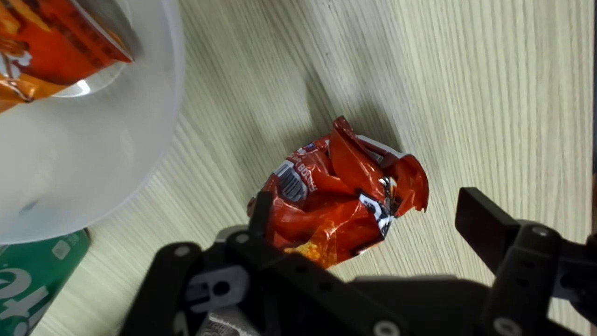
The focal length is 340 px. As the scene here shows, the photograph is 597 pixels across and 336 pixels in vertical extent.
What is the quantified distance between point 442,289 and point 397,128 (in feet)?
0.595

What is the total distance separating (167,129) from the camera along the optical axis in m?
0.149

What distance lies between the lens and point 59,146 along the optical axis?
22.5cm

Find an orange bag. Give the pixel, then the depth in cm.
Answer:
(61, 58), 18.2 cm

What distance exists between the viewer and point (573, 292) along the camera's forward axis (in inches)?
4.29

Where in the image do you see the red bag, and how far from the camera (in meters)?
[338, 196], 0.226 meters

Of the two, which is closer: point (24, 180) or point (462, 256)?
point (24, 180)

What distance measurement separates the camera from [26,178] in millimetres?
202

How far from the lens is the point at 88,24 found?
0.188 m

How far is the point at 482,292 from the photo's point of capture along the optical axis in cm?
8.8

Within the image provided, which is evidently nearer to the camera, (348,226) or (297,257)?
(297,257)

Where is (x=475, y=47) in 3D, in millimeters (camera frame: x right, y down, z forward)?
(118, -79, 231)

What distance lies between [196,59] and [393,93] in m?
0.137

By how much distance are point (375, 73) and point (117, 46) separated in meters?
0.163

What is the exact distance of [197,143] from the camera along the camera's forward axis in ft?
0.822

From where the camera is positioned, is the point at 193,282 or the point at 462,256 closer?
the point at 193,282

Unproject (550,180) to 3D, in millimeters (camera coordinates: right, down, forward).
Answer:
(215, 14, 295)

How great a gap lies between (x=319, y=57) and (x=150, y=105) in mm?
116

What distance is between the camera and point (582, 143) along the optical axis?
0.911ft
